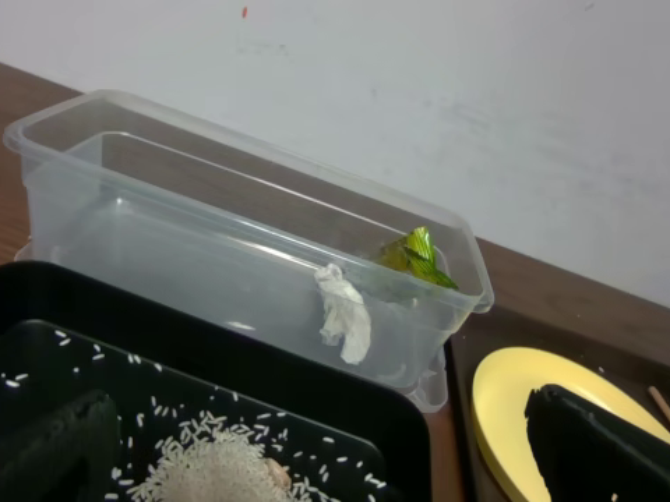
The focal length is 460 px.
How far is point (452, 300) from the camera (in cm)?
27.5
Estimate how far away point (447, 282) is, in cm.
28.8
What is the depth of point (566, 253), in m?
0.61
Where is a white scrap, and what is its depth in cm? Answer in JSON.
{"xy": [346, 314], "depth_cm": 29.3}
